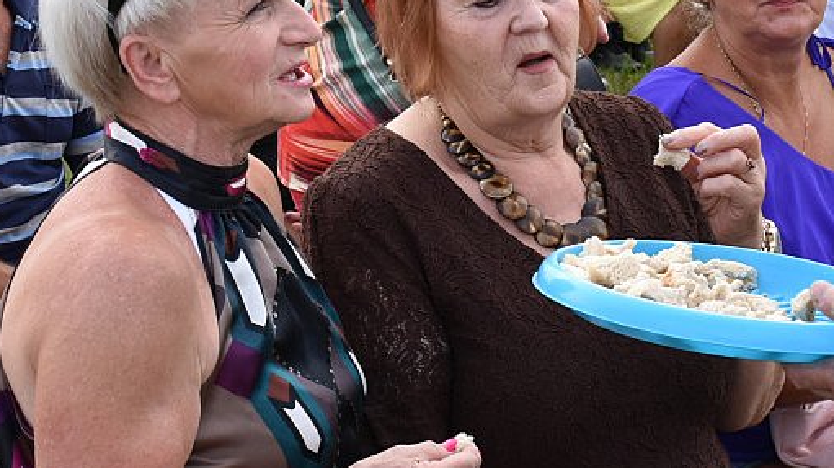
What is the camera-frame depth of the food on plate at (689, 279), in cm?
225.0
